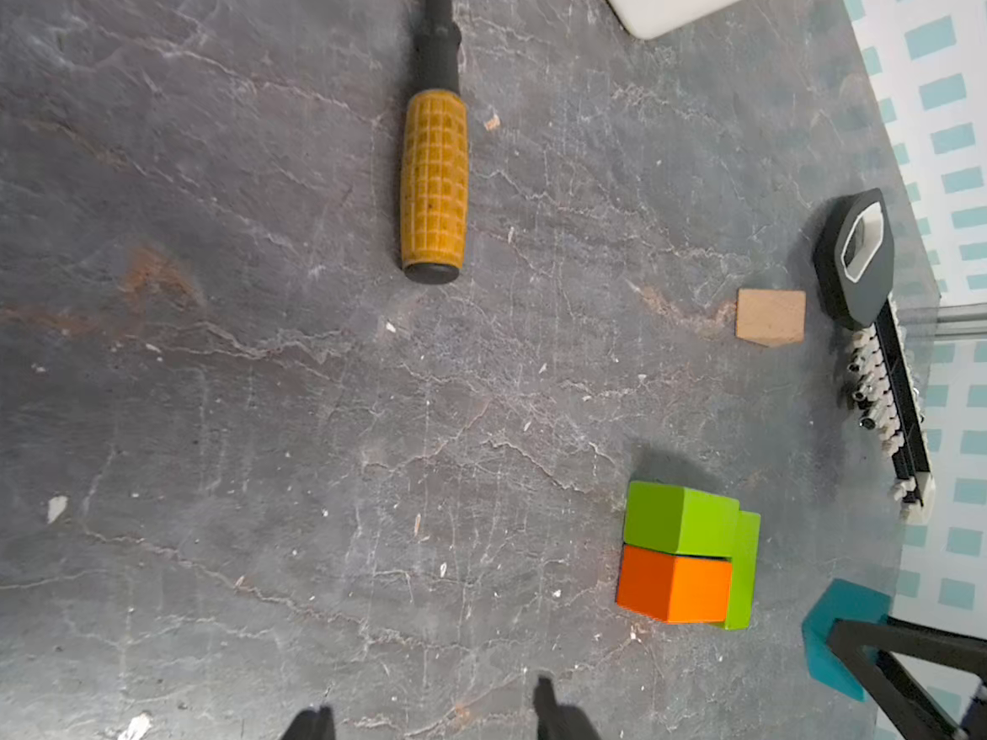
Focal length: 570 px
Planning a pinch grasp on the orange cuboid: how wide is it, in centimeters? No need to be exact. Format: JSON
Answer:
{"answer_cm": 3}
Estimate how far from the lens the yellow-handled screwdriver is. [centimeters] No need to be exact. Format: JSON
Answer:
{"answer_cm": 18}
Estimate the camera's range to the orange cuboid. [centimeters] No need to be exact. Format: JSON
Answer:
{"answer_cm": 26}
